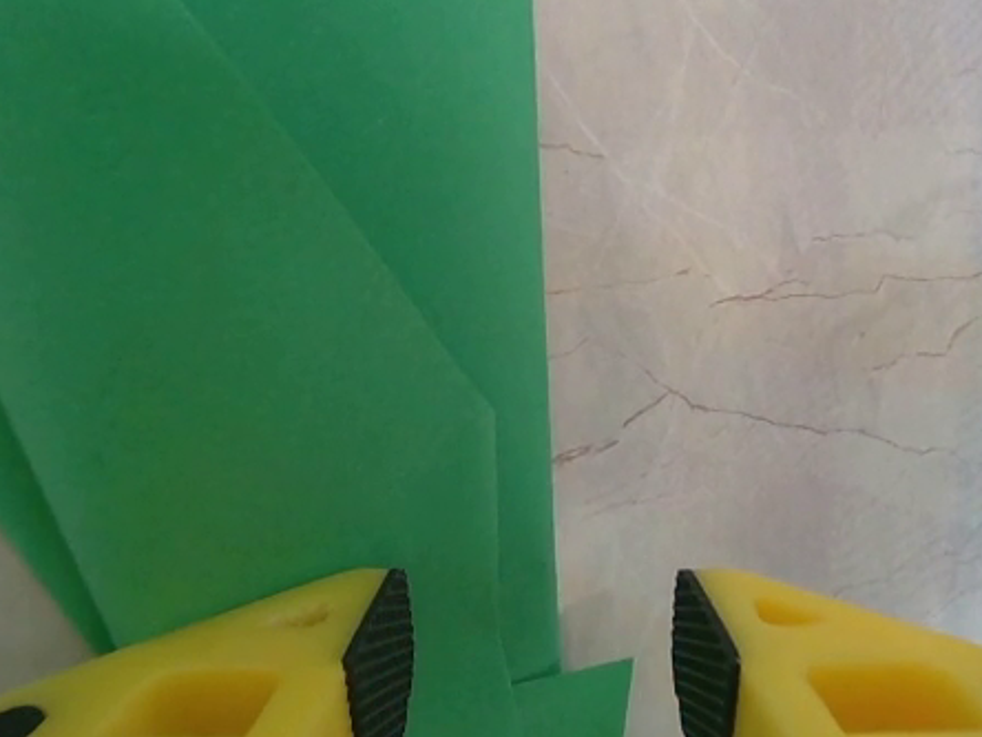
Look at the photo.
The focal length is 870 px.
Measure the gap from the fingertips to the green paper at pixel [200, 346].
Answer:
approximately 0.045 meters
